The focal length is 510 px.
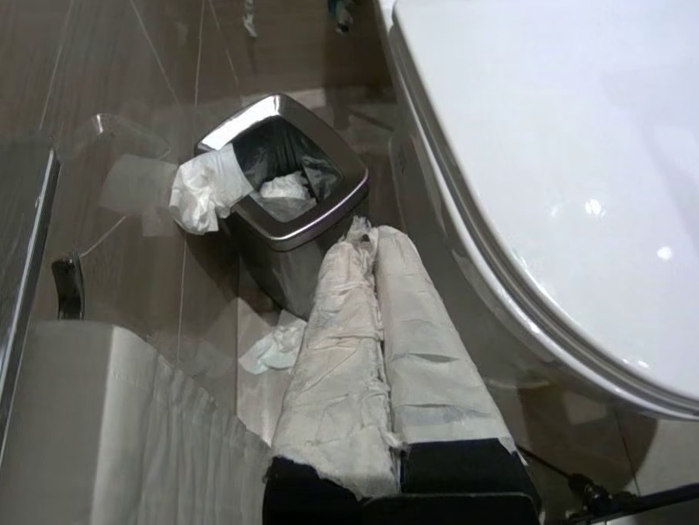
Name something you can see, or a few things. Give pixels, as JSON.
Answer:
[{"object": "waste bin", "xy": [290, 194]}]

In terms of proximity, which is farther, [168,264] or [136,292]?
[168,264]

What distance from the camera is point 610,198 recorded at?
1.496 ft

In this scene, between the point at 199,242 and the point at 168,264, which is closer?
the point at 168,264

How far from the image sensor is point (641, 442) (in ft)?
2.58

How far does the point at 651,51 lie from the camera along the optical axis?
53.0 cm

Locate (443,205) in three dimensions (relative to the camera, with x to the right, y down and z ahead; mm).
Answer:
(95, -57, 520)

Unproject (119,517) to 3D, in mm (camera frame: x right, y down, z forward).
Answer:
(-110, 121, 229)

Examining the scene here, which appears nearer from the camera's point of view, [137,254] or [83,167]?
[83,167]

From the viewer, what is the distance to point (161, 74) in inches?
24.53

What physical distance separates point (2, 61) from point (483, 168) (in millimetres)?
382

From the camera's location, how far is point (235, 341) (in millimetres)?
884

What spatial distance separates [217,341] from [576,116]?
22.37 inches

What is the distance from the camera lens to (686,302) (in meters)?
0.41

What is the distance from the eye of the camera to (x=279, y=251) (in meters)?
0.66

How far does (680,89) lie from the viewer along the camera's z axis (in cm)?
50.8

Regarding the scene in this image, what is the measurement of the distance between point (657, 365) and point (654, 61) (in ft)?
1.04

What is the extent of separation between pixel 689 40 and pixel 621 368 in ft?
1.19
